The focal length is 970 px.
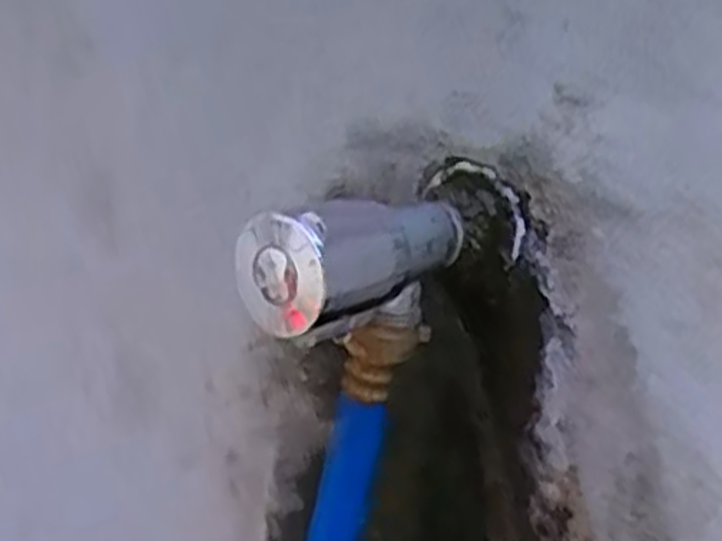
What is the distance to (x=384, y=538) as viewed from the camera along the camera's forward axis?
14.33 inches

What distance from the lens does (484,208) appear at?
28.5cm

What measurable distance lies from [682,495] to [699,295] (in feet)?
0.20

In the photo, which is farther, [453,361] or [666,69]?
[453,361]

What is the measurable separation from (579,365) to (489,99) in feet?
0.27

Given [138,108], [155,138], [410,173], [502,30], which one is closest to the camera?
[502,30]

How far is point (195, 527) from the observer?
0.46 meters

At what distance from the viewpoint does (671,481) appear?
0.915 feet

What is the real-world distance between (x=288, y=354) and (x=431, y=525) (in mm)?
83

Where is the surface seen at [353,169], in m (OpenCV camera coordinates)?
(-0.003, -0.033, 0.319)

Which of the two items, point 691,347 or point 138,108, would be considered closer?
point 691,347

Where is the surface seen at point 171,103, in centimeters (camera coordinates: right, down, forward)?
(-7.9, -7.0, 40.8)

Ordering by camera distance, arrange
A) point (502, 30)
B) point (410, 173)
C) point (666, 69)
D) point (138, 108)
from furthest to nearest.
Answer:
point (138, 108) > point (410, 173) > point (502, 30) > point (666, 69)

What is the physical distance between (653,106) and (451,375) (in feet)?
0.36

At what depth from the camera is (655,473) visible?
28.2 cm

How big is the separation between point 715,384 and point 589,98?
0.09 metres

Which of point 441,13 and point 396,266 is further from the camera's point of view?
point 441,13

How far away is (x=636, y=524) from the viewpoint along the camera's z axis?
0.955 ft

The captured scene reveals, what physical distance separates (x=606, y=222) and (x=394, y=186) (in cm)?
7.3

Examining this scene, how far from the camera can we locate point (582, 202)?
10.64 inches

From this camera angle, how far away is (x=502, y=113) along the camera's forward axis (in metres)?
0.28

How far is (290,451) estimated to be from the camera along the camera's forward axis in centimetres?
39.0

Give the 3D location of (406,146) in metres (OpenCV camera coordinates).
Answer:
(0.014, -0.039, 0.306)
